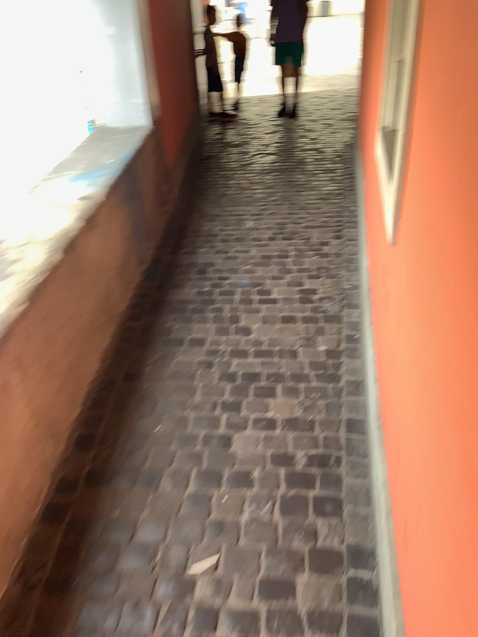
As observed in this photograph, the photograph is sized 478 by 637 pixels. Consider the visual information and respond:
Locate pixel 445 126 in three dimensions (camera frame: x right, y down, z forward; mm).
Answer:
(324, -288, 824)

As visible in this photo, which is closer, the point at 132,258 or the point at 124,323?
the point at 124,323

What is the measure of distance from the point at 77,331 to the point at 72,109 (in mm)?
2399

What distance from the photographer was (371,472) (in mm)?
1703

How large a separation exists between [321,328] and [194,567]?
4.37 feet

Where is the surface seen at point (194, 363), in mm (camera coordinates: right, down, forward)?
(-195, 231, 2357)

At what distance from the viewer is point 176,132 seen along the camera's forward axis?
4.81 metres

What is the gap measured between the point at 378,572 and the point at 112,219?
1.95 metres

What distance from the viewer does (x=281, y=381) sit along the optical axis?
2.23m

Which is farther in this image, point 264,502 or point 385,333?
point 264,502

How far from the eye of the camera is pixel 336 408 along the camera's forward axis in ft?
6.75

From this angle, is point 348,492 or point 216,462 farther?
point 216,462

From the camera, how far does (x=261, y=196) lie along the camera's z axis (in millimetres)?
4211

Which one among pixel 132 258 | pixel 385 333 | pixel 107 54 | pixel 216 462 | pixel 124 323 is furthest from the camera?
pixel 107 54

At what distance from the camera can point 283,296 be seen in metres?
2.83

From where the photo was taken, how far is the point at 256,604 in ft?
4.58

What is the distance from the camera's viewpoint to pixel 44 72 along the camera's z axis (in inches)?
146

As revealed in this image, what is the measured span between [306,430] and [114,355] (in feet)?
3.27

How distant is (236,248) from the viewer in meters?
3.39

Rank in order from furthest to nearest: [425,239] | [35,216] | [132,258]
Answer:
[132,258], [35,216], [425,239]

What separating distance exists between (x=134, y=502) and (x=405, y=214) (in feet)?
3.97

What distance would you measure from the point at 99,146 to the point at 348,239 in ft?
5.49

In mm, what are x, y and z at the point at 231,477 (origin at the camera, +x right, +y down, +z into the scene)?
(-22, 563, 1791)
